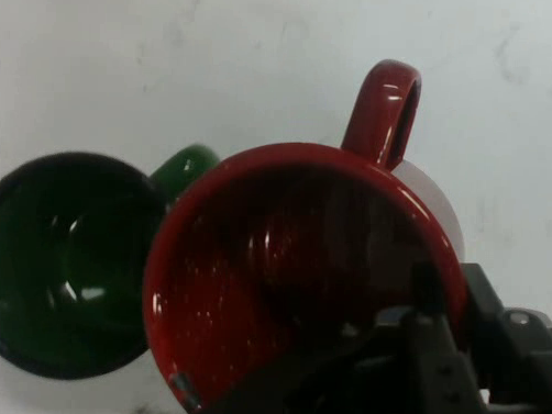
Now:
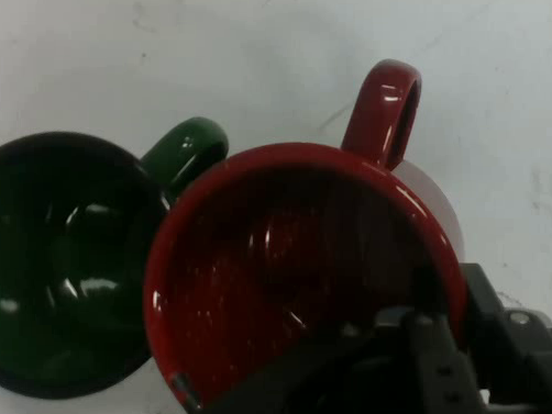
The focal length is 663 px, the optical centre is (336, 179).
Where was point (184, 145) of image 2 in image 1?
[186, 167]
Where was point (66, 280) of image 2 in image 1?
[66, 283]
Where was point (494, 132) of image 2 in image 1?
[447, 168]
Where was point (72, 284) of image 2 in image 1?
[71, 288]
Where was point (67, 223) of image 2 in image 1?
[70, 230]
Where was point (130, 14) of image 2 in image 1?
[136, 53]
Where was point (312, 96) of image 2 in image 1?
[293, 130]
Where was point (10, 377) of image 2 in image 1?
[31, 360]
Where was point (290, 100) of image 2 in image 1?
[274, 133]
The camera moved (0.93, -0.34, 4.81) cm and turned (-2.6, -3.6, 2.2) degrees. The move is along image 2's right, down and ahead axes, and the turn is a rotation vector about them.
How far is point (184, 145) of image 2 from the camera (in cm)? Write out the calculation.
Match in image 1: (186, 167)
Lens distortion: small
With the camera's turn undone = (186, 167) rotated by (2.6, 3.6, -2.2) degrees = (228, 142)
Disparity in x = 228 - 184 = 44 px
Pixels from centre = 228 - 336 = -108 px
Depth = (focal length * move right - pixels from centre * move ahead) / disparity = (663 * 0.93 - (-108) * 4.81) / 44 = (616.59 - (-519.48)) / 44 = 1136.07 / 44 = 25.8 cm
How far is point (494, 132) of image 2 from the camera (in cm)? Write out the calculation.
Match in image 1: (447, 168)
Lens distortion: small
With the camera's turn undone = (447, 168) rotated by (2.6, 3.6, -2.2) degrees = (489, 132)
Disparity in x = 489 - 494 = -5 px, too small to triangulate
Estimated depth ≈ 30.3 cm
